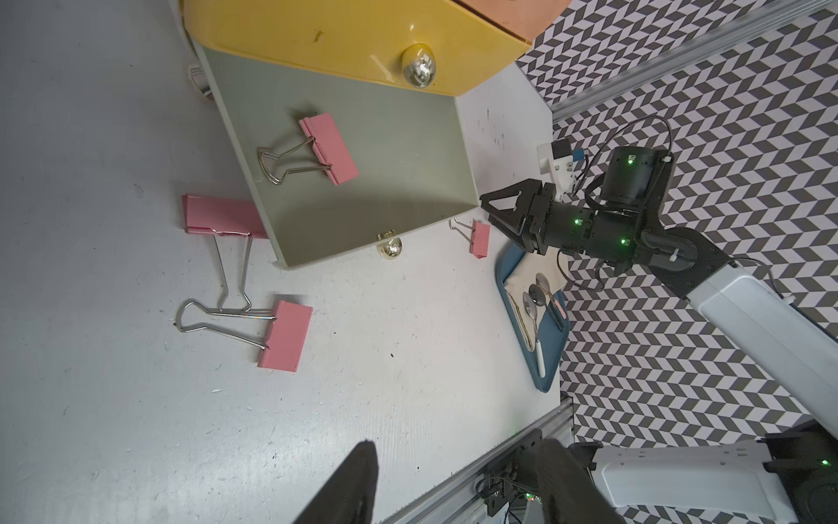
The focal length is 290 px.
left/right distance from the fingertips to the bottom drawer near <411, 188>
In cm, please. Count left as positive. 3
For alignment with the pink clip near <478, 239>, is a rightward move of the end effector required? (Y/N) Y.
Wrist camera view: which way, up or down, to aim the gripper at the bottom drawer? up
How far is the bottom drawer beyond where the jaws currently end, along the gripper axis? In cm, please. 25
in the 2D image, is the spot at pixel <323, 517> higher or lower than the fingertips Lower.
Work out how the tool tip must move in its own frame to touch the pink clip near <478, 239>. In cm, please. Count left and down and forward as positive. [-6, 7, 40]
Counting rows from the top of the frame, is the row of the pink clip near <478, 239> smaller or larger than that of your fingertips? Smaller.
